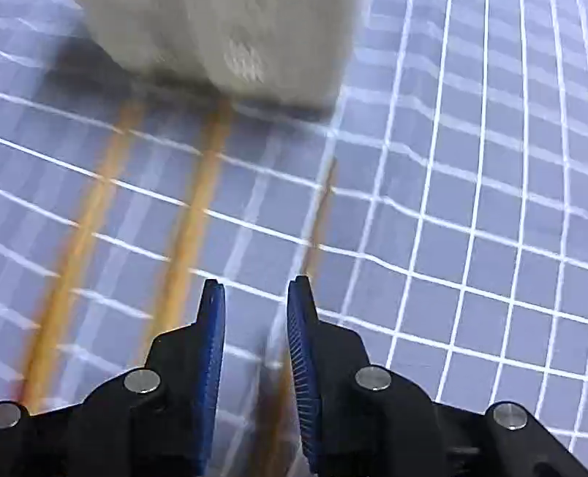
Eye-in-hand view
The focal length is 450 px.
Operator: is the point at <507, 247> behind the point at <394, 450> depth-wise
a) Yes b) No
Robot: a
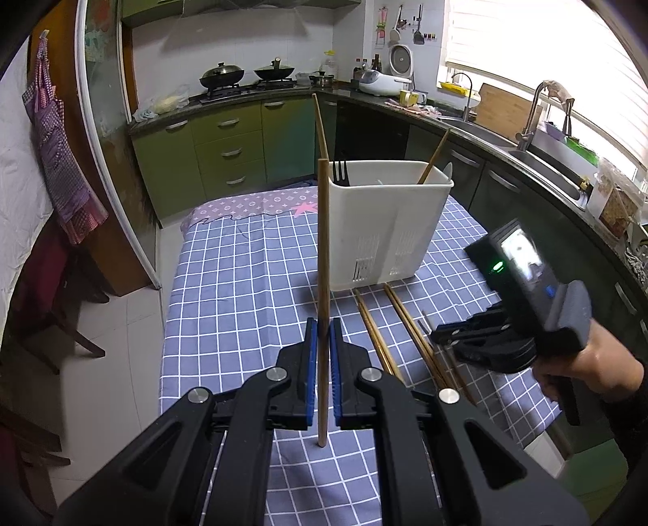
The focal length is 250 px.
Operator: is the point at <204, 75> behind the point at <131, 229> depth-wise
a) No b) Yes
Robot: b
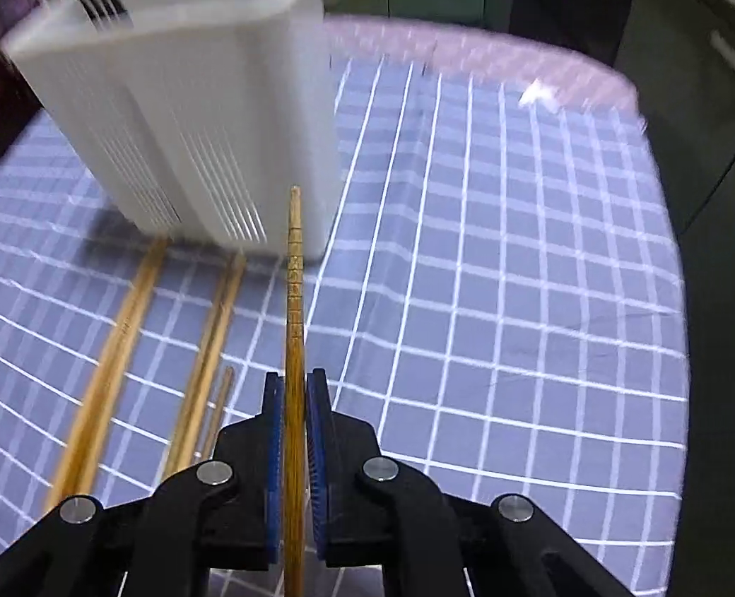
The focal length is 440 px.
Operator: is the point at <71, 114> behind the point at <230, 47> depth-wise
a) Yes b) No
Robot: a
